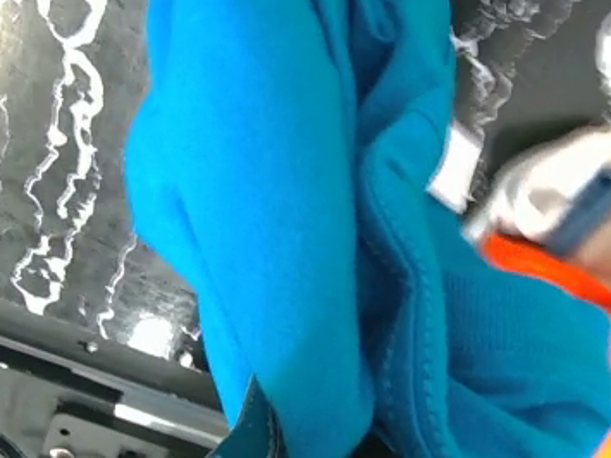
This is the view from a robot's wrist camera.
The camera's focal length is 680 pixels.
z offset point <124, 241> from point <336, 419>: 23.8 centimeters
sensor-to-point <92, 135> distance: 30.9 centimeters
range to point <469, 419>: 11.8 centimeters
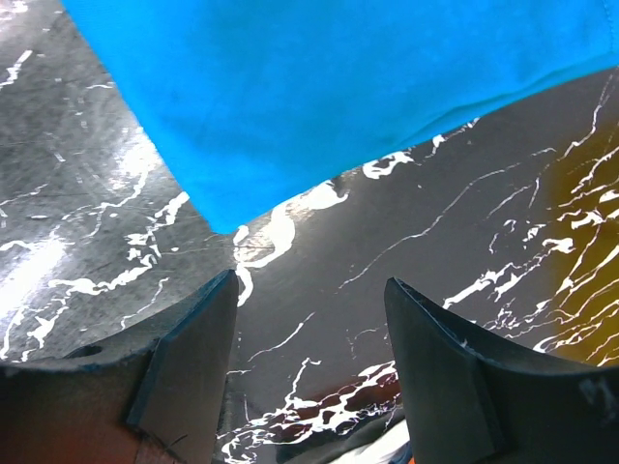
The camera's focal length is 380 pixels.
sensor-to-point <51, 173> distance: 16.0 centimeters
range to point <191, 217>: 18.0 centimeters
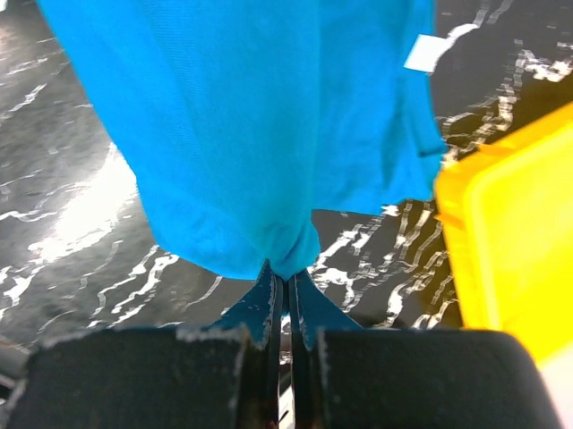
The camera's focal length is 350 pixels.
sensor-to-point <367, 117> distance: 28.5 centimeters
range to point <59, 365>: 3.1 centimeters
